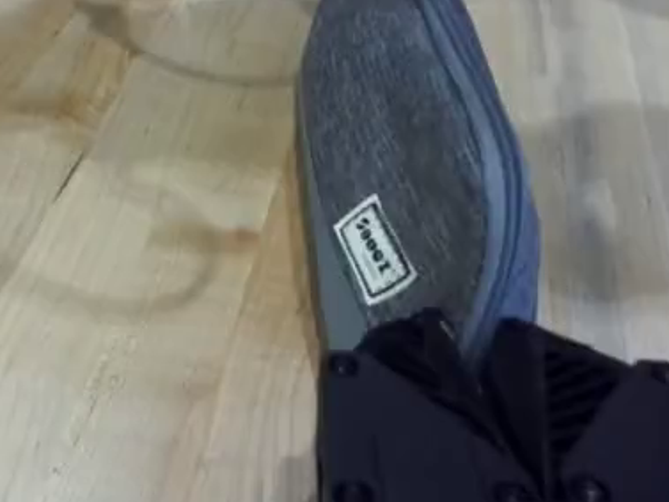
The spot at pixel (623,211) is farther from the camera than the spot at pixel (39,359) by 9.7 cm.
